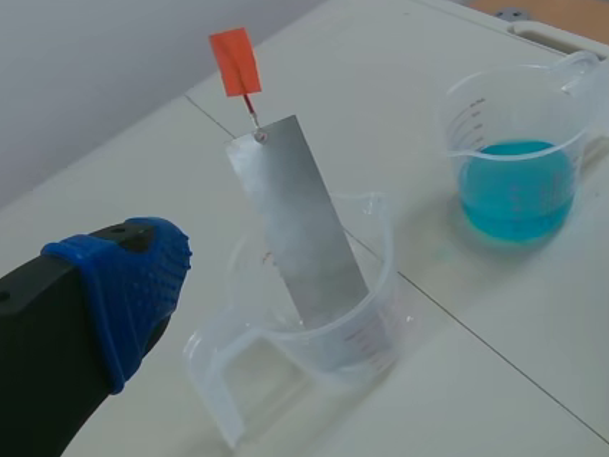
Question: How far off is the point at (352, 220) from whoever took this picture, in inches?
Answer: It's about 15.9 in away.

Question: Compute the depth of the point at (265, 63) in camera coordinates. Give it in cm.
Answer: The camera is 60.1 cm from the point at (265, 63).

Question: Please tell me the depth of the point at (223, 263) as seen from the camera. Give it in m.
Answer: 0.428 m or so.

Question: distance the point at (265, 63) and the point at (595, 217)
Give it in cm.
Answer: 37.7 cm

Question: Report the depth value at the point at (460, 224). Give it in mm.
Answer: Its depth is about 385 mm.

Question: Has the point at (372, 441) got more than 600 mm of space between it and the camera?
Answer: Nope.

